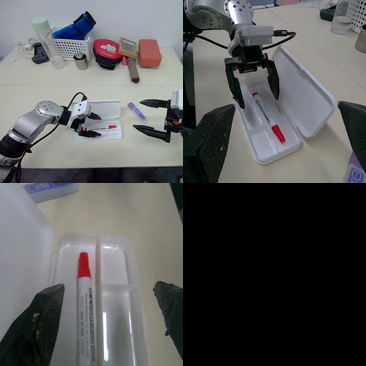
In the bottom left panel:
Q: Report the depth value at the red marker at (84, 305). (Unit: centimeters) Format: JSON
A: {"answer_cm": 15.3}
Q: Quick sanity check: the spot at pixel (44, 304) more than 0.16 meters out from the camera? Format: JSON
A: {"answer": false}
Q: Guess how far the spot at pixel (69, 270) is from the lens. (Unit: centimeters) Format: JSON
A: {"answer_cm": 17.0}
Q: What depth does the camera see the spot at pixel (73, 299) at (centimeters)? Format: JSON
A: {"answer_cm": 15.6}
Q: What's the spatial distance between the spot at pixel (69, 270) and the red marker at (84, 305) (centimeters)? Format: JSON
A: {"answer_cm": 4.3}
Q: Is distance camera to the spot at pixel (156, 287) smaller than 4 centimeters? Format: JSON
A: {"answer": false}
